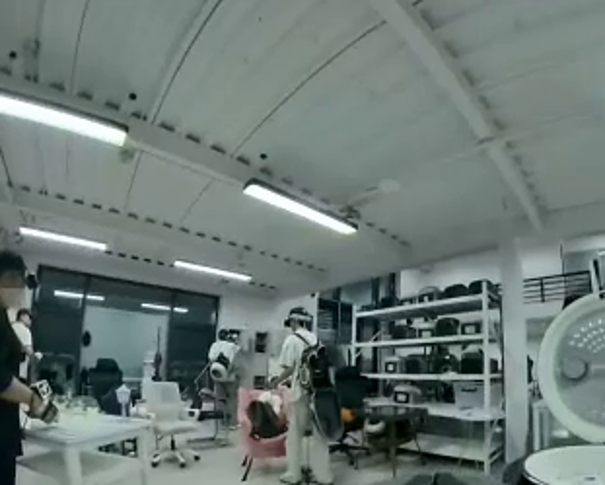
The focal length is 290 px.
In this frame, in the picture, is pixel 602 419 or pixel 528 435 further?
pixel 528 435

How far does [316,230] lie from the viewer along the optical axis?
4.00 m

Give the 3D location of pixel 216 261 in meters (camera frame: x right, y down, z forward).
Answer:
(-1.346, 0.272, 4.979)

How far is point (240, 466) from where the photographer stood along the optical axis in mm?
2688

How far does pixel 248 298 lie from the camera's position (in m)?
5.46

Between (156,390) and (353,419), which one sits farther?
(156,390)

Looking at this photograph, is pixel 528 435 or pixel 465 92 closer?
pixel 465 92

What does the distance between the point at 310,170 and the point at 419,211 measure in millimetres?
1283

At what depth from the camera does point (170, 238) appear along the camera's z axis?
4.46 m

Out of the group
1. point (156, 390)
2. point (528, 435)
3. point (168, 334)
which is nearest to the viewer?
point (528, 435)

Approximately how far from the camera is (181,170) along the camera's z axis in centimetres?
312.6

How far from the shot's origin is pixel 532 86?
4.994 ft

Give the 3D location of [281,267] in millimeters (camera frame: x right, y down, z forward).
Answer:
(-362, 415, 5225)

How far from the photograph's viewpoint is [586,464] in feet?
0.63

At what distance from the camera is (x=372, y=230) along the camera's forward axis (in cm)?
375.4

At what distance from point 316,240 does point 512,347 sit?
2.92 meters

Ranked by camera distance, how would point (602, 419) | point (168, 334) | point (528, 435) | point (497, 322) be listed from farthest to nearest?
point (168, 334) → point (497, 322) → point (528, 435) → point (602, 419)

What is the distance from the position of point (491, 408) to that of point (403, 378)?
120.8 centimetres

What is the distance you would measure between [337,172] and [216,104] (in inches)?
45.67

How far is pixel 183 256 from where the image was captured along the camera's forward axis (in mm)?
4934

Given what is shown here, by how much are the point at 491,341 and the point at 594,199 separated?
1949 mm

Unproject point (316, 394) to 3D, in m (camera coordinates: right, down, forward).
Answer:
(0.046, 1.237, 2.292)

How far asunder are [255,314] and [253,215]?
7.352 feet
